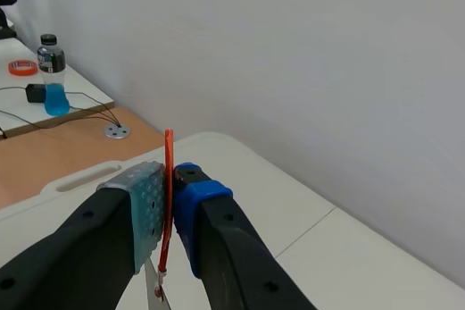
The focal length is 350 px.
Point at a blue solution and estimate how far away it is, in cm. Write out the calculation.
Location: (57, 105)
Endpoints: (57, 84), (57, 115)
Apparent size = 115 - 84 = 31 px
Actual size ≈ 8.9 cm
Depth = focal length * actual size / apparent size = 350 * 8.9 / 31 = 100.5 cm
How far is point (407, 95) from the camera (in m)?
0.53
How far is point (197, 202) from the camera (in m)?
0.10
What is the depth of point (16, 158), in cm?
85.8
